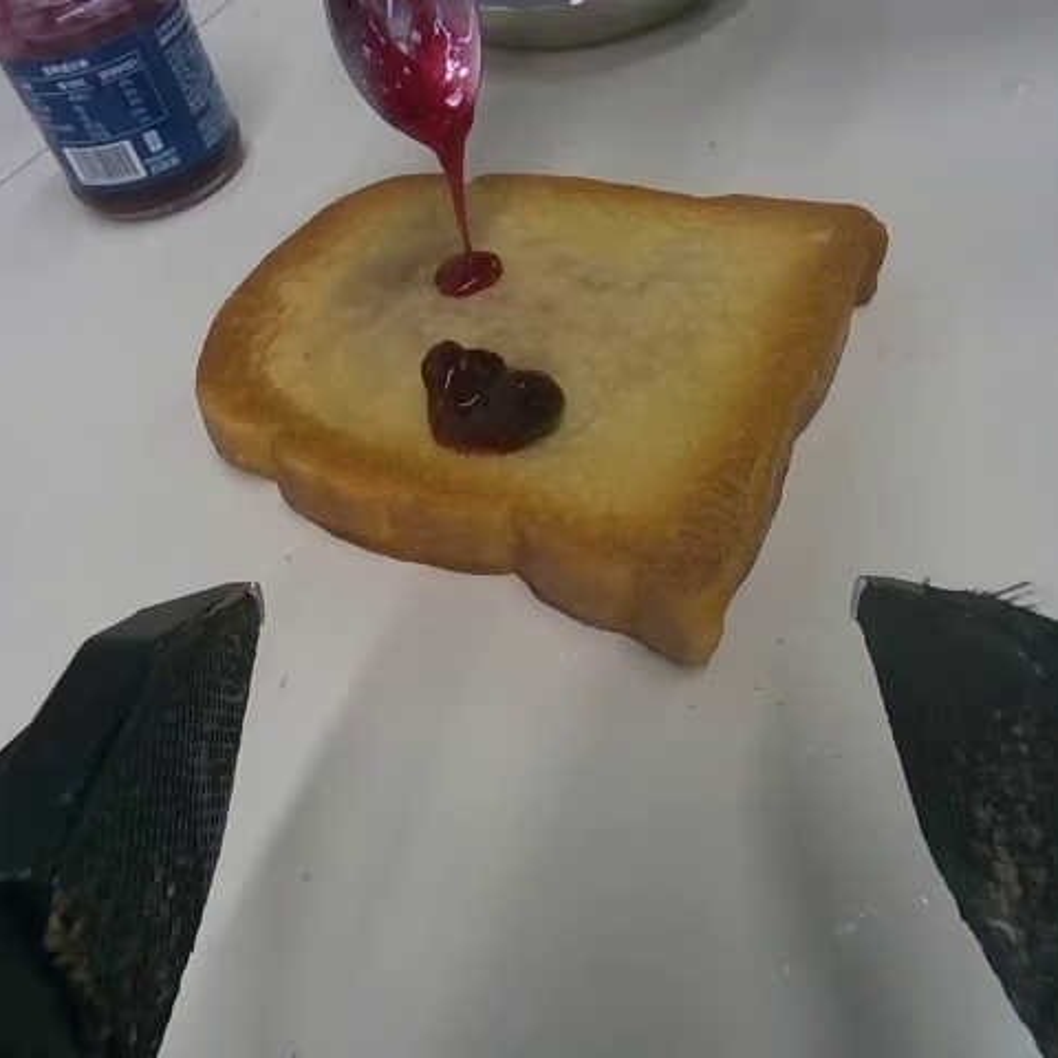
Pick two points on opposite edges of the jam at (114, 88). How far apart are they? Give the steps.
True span ≈ 5.4 cm
Opposite edges: (35, 123), (203, 51)
Span in pixels = √((203 − 35)² + (123 − 51)²) = 183 px
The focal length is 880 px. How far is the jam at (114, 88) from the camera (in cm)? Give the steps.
Depth = focal length × true span ÷ span in pixels = 880 × 5.4 ÷ 183 = 26.0 cm
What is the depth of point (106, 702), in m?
0.068
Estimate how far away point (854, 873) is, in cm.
13.1
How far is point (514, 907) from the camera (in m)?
0.136
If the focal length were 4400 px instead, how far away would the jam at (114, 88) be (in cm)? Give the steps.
Depth = focal length × true span ÷ span in pixels = 4400 × 5.4 ÷ 183 = 129.8 cm
